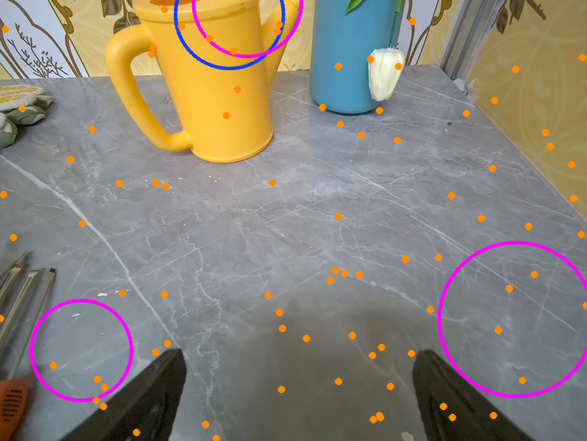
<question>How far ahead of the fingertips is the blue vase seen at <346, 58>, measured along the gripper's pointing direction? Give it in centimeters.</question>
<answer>24 cm</answer>
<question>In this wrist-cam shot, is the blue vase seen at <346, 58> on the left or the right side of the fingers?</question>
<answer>right</answer>
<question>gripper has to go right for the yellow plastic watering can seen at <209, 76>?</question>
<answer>no</answer>
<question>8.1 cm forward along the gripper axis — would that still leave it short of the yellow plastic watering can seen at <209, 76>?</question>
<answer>yes</answer>
